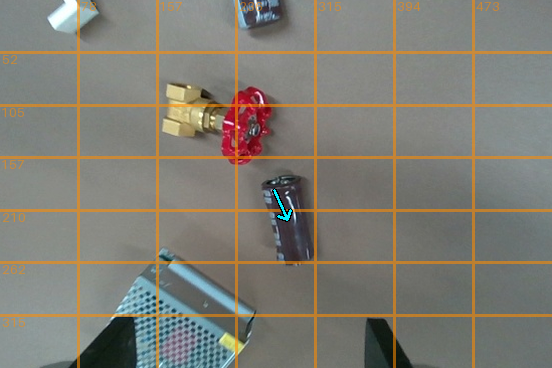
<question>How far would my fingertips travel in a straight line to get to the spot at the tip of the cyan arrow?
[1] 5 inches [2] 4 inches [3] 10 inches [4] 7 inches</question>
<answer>[1]</answer>
